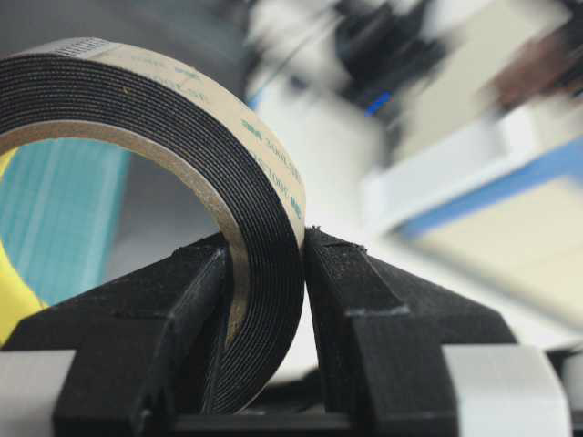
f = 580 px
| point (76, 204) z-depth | 18.2 inches |
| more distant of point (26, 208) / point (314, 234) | point (26, 208) |
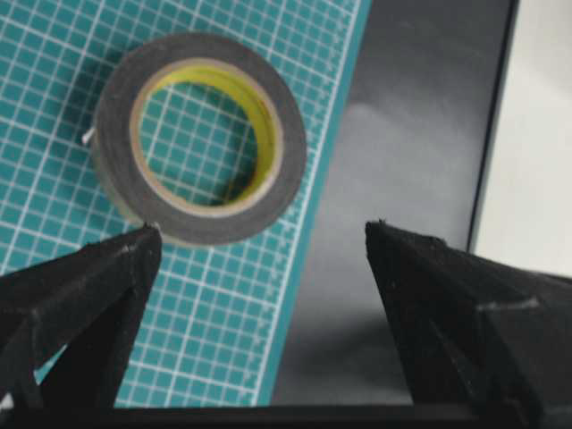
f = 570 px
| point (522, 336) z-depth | 3.5 inches |
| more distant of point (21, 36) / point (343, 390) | point (343, 390) |
